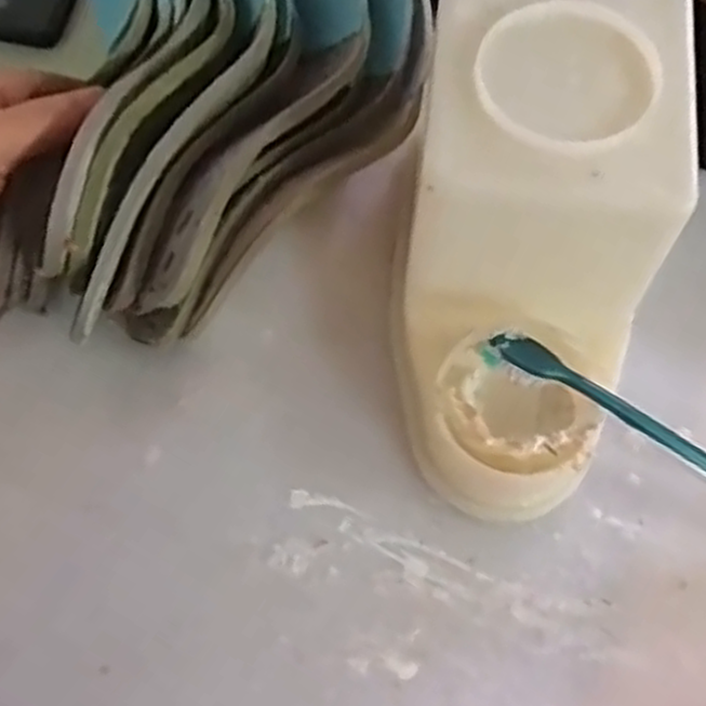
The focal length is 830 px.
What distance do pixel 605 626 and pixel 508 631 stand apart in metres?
0.041

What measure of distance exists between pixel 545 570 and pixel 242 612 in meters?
0.130

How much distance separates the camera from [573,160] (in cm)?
30.3

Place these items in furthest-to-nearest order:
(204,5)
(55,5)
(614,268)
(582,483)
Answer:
(55,5) > (204,5) > (582,483) > (614,268)

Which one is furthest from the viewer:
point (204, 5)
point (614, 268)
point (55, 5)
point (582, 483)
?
point (55, 5)

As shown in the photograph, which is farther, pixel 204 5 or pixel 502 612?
pixel 204 5

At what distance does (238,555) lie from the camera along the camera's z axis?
349mm

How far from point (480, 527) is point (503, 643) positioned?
0.050 meters

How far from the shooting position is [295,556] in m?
0.349

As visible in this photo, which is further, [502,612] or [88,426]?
[88,426]

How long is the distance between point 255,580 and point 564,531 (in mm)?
135

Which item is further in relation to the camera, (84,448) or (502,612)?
(84,448)

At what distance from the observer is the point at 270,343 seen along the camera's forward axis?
39.3 cm

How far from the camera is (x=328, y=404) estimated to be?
38.6cm

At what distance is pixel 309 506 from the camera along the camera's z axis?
1.172 ft

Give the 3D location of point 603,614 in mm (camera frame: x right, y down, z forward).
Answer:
(106, 111, 341)

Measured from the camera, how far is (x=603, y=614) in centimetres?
34.1

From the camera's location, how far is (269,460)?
1.211 feet

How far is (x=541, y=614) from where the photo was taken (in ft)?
1.115

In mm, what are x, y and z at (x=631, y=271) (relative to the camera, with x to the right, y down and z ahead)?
(105, -29, 319)

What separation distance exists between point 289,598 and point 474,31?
0.772ft

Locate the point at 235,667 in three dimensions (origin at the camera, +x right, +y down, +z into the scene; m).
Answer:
(-0.049, 0.130, 0.329)

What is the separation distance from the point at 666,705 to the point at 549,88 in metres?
0.245
